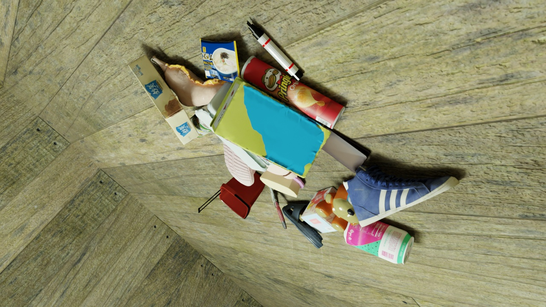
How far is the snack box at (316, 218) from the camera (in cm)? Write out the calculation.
Opposite edges: (322, 189), (322, 233)
Actual span parallel to the image plane ≈ 12.1 cm
Span in pixels = 233 - 189 = 44 px
Focal length ≈ 390 px
Depth = focal length * actual span / span in pixels = 390 * 12.1 / 44 = 107.2 cm
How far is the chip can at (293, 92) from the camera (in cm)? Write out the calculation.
Opposite edges: (244, 64), (338, 118)
Actual span parallel to the image plane ≈ 21.8 cm
Span in pixels = sqrt((338 - 244)^2 + (118 - 64)^2) = 108 px
Depth = focal length * actual span / span in pixels = 390 * 21.8 / 108 = 78.7 cm
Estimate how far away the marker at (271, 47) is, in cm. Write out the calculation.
Opposite edges: (247, 21), (300, 78)
Actual span parallel to the image plane ≈ 14.8 cm
Span in pixels = sqrt((300 - 247)^2 + (78 - 21)^2) = 78 px
Depth = focal length * actual span / span in pixels = 390 * 14.8 / 78 = 74.0 cm
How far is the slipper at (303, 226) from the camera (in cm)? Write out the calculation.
Opposite edges: (284, 206), (322, 245)
Actual span parallel to the image plane ≈ 16.9 cm
Span in pixels = sqrt((322 - 284)^2 + (245 - 206)^2) = 54 px
Depth = focal length * actual span / span in pixels = 390 * 16.9 / 54 = 122.1 cm
